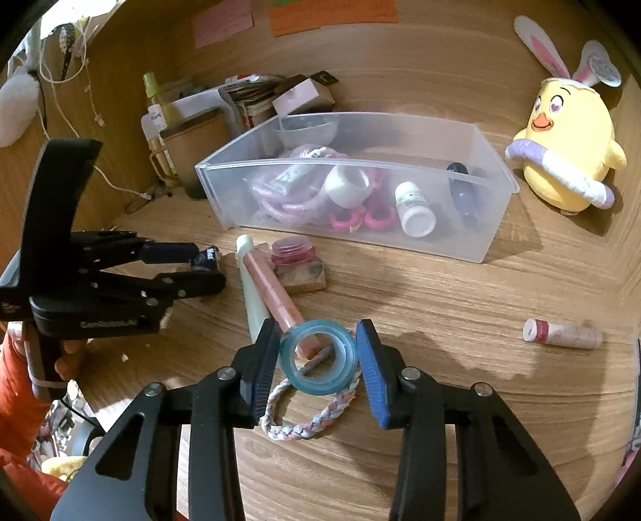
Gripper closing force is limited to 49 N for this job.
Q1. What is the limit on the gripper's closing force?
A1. The gripper's closing force is limited to 49 N.

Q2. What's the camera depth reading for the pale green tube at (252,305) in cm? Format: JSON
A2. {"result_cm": 15.7}

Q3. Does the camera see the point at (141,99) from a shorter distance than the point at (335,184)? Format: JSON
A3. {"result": false}

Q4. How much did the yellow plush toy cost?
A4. Can't tell from the photo

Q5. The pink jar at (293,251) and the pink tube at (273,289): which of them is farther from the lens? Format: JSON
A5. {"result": "pink jar"}

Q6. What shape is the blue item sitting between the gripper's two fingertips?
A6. Ring

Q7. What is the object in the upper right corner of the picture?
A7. A yellow plush toy with bunny ears

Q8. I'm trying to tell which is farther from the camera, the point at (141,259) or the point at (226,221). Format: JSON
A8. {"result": "point at (226,221)"}

